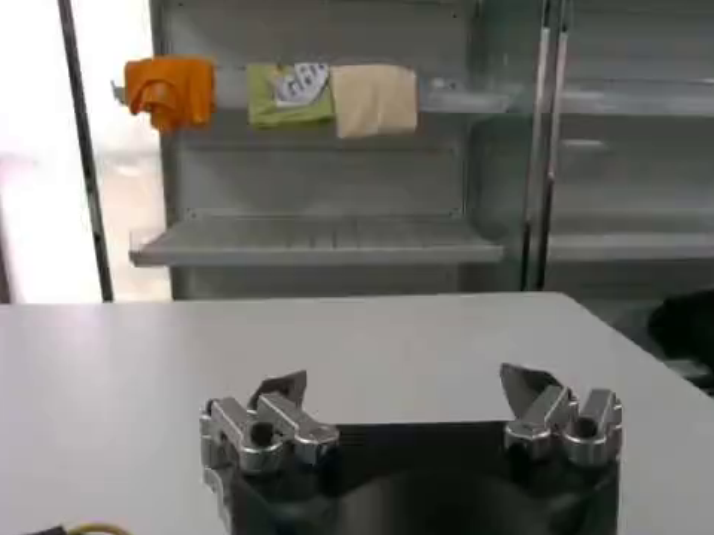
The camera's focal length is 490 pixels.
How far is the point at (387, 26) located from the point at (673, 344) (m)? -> about 1.29 meters
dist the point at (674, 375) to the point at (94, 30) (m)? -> about 1.86 meters
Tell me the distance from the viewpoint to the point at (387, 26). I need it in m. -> about 1.47 meters
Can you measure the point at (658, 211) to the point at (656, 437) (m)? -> about 1.54 meters
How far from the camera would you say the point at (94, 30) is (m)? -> about 1.64 meters
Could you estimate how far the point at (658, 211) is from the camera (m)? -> about 1.62 meters
